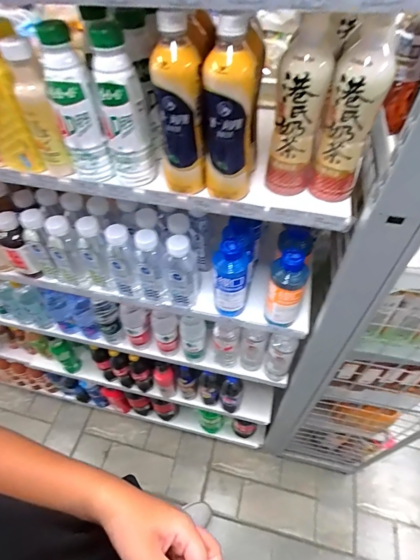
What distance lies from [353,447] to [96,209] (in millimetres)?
1153

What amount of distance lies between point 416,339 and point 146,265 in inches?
21.16

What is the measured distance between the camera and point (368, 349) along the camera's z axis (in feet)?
2.114

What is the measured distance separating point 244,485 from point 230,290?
3.784 feet

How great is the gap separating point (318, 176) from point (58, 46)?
14.50 inches

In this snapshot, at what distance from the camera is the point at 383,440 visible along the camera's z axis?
1038mm

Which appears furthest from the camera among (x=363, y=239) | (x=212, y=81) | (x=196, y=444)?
(x=196, y=444)

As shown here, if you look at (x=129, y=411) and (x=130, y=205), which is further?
(x=129, y=411)

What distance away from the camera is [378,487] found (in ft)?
4.468

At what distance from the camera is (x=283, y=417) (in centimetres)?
106.7

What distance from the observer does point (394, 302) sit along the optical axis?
56.5cm

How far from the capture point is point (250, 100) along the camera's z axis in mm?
398

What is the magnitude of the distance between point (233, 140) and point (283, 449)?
1.274m

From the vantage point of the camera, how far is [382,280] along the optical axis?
1.570ft

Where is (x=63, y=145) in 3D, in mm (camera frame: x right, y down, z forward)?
(-222, -203, 505)

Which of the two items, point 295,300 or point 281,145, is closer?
point 281,145

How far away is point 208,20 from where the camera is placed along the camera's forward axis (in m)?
0.430

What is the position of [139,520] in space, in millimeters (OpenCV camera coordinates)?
(-75, 253, 347)

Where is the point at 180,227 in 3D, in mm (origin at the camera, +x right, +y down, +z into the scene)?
(-56, -100, 635)

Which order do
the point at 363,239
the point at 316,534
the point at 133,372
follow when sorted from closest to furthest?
1. the point at 363,239
2. the point at 133,372
3. the point at 316,534

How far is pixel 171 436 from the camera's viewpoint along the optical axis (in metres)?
1.496

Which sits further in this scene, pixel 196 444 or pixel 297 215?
pixel 196 444

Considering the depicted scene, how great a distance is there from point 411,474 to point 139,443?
117.6cm
